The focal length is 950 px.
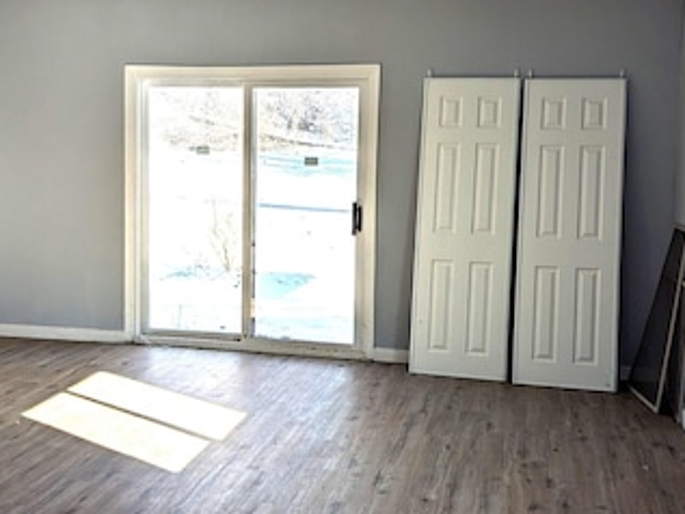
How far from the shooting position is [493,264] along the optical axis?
5830mm

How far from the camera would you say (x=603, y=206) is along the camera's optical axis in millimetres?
5670

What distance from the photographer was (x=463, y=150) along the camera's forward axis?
584 cm

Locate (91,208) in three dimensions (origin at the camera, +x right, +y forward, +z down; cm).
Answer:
(-174, 651, -34)

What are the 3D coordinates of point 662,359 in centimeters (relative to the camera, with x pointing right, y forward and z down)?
(175, 535, 56)

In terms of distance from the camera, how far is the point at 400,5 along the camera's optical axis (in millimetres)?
5966

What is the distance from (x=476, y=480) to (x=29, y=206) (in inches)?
155

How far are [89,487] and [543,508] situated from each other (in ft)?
6.04

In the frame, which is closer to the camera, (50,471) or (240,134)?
(50,471)

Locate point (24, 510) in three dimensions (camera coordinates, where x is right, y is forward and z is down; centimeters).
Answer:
(-123, 365, 98)

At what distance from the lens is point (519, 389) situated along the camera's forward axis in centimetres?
569

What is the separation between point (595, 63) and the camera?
5.77 metres

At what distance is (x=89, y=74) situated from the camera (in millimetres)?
6421

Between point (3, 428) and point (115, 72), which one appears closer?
point (3, 428)

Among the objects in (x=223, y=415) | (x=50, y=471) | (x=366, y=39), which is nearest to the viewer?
(x=50, y=471)

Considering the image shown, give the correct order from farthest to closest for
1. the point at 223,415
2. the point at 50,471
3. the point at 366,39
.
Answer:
the point at 366,39 → the point at 223,415 → the point at 50,471

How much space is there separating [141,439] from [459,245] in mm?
2328

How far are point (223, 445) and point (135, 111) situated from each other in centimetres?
281

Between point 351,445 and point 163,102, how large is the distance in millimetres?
2994

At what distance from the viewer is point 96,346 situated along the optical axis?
21.2 ft

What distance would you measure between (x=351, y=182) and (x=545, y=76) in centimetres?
137

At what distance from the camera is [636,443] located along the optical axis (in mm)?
4714

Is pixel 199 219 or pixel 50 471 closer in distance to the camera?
pixel 50 471
